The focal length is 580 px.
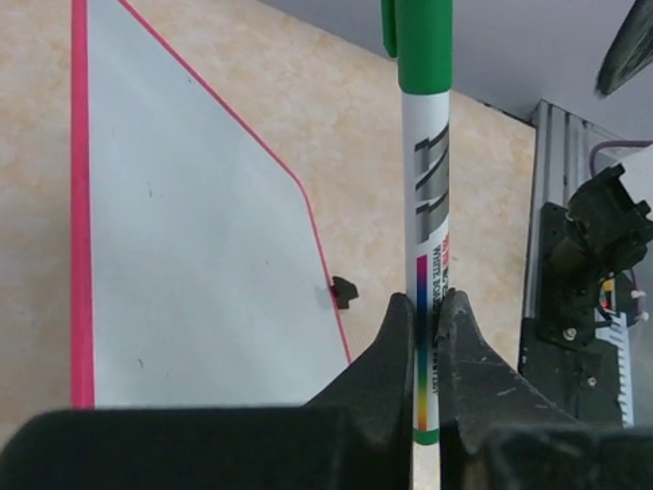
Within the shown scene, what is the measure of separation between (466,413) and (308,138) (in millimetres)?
605

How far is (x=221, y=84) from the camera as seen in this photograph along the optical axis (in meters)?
0.675

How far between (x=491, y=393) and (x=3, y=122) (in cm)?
59.4

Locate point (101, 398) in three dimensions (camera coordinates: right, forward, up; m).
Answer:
(-0.081, 0.233, -0.056)

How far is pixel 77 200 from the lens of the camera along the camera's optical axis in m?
0.271

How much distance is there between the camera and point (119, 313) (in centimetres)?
26.3

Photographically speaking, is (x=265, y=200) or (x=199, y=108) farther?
(x=265, y=200)

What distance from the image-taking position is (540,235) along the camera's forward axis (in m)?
0.665

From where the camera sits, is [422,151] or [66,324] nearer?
[422,151]

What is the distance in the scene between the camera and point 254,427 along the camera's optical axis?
36mm

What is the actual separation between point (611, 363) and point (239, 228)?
42.2cm

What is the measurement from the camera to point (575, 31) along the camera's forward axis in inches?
29.10

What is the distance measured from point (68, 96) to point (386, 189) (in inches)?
12.85

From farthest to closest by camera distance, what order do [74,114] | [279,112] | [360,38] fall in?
[360,38]
[279,112]
[74,114]

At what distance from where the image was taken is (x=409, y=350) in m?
0.106

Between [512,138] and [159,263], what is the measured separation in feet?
1.935

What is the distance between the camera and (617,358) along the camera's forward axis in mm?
588

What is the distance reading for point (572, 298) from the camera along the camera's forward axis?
60.3cm

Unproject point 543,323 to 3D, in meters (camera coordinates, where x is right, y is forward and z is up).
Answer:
(0.228, 0.590, -0.083)

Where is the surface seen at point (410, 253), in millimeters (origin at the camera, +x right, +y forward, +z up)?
(19, 127, -2)

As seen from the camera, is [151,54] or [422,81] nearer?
[422,81]

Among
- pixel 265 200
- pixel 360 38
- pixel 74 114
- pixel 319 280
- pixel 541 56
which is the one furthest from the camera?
pixel 360 38

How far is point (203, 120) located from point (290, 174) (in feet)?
0.492
